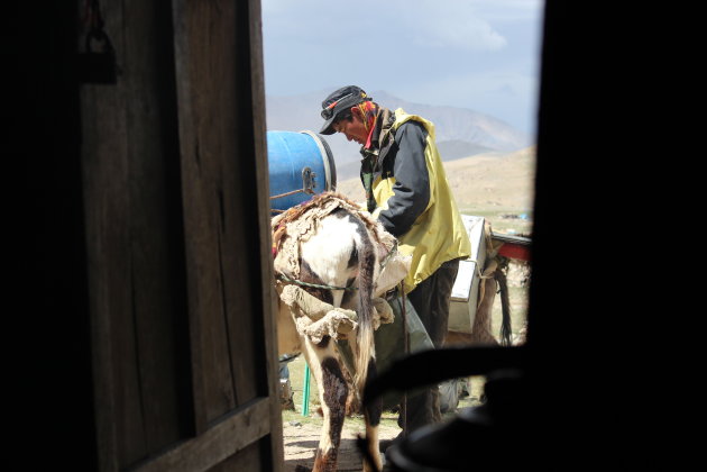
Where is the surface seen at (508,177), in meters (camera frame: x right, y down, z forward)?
(10.16, -3.85, 48.56)

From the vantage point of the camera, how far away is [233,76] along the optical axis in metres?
2.49

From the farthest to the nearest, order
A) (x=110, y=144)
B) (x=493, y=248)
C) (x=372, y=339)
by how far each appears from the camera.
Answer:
(x=493, y=248) → (x=372, y=339) → (x=110, y=144)

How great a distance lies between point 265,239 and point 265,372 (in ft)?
1.54

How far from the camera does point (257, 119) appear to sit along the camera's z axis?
8.43 feet

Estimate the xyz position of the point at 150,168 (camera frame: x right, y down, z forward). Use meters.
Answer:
(-0.56, -0.19, 2.04)

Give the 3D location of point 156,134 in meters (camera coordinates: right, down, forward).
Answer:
(-0.55, -0.28, 2.06)

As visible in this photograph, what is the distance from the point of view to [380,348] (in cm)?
548

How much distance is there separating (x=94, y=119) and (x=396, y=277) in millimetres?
3546

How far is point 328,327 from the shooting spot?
15.9 feet

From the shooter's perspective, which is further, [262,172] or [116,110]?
[262,172]

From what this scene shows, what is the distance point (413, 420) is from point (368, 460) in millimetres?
4871

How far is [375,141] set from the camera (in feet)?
18.6

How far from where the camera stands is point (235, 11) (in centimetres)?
251

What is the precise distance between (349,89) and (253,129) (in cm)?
336

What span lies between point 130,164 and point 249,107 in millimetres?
681

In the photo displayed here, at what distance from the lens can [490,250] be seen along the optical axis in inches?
292

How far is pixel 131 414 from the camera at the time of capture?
1.96m

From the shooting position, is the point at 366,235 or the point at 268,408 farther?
the point at 366,235

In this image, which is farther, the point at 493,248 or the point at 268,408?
the point at 493,248

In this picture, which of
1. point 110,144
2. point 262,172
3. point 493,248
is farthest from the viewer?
point 493,248

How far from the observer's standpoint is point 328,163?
598 centimetres

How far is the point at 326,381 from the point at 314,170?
1.79 metres
